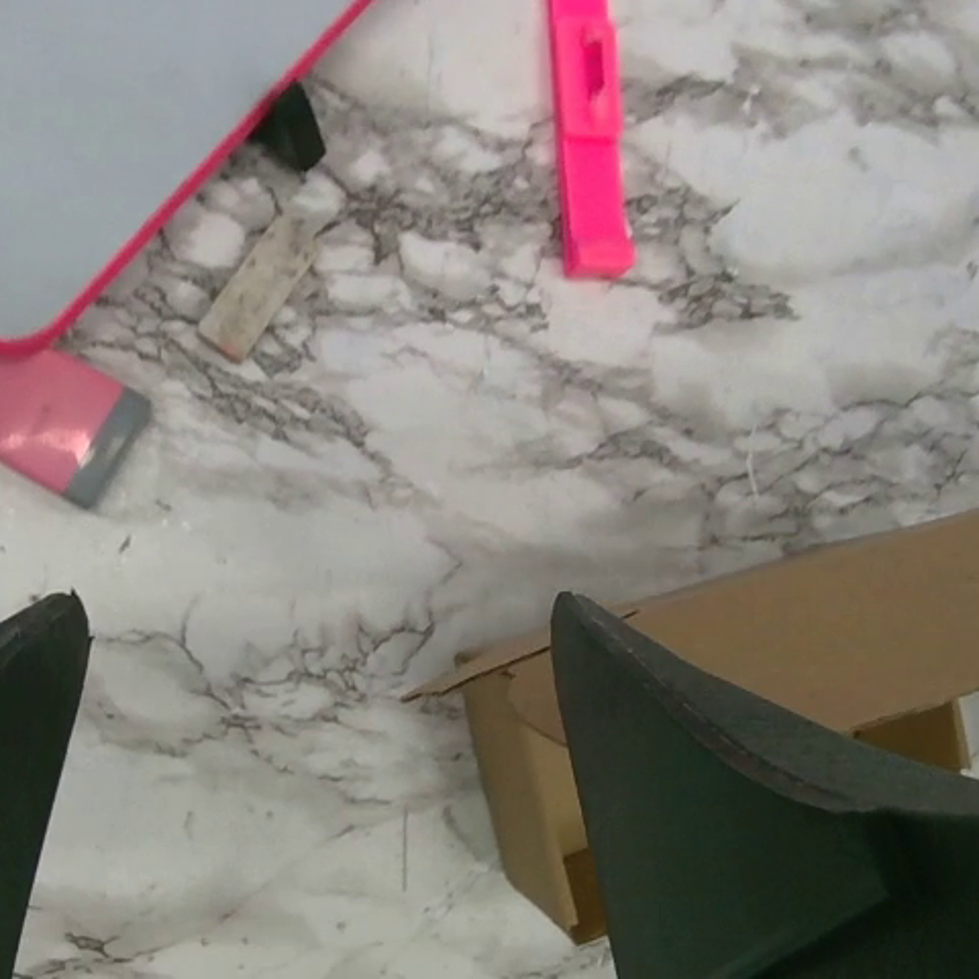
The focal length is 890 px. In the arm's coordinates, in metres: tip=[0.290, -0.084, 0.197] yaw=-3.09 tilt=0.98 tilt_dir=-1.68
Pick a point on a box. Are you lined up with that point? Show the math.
Box: pixel (894, 612)
Going straight down, the gripper lands at: (216, 593)
Offset right in the picture ≈ 0.145 m
Offset up in the picture ≈ -0.002 m
Picture right, in the arm's axes = (cos(yaw), sin(yaw)) = (cos(-3.09), sin(-3.09)) = (-0.999, -0.052)
Picture up, in the arm's axes = (-sin(yaw), cos(yaw)) = (0.052, -0.999)
Move = offset right × picture right + offset up × picture up = 0.145 × (-0.999, -0.052) + (-0.002) × (0.052, -0.999) = (-0.145, -0.006) m
New position = tip + move = (0.290, -0.084) + (-0.145, -0.006) = (0.145, -0.090) m
Length of the move = √((-0.145)² + (-0.006)²) = 0.145 m
Lined up (within 0.02 m)? 0.145 ≥ 0.02, so no
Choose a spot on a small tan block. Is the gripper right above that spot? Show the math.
Small tan block: pixel (262, 286)
Going straight down, the gripper lands at: (216, 593)
Offset right in the picture ≈ 0.013 m
Offset up in the picture ≈ 0.110 m
Picture right, in the arm's axes = (cos(yaw), sin(yaw)) = (cos(-3.09), sin(-3.09)) = (-0.999, -0.052)
Picture up, in the arm's axes = (-sin(yaw), cos(yaw)) = (0.052, -0.999)
Move = offset right × picture right + offset up × picture up = 0.013 × (-0.999, -0.052) + 0.110 × (0.052, -0.999) = (-0.007, -0.111) m
New position = tip + move = (0.290, -0.084) + (-0.007, -0.111) = (0.283, -0.195) m
Length of the move = √((-0.007)² + (-0.111)²) = 0.111 m
Lined up (within 0.02 m)? 0.111 ≥ 0.02, so no
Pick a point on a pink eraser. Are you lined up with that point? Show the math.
Pink eraser: pixel (56, 423)
Going straight down, the gripper lands at: (216, 593)
Offset right in the picture ≈ -0.056 m
Offset up in the picture ≈ 0.056 m
Picture right, in the arm's axes = (cos(yaw), sin(yaw)) = (cos(-3.09), sin(-3.09)) = (-0.999, -0.052)
Picture up, in the arm's axes = (-sin(yaw), cos(yaw)) = (0.052, -0.999)
Move = offset right × picture right + offset up × picture up = -0.056 × (-0.999, -0.052) + 0.056 × (0.052, -0.999) = (0.059, -0.053) m
New position = tip + move = (0.290, -0.084) + (0.059, -0.053) = (0.349, -0.137) m
Length of the move = √(0.059² + (-0.053)²) = 0.079 m
Lined up (within 0.02 m)? 0.079 ≥ 0.02, so no
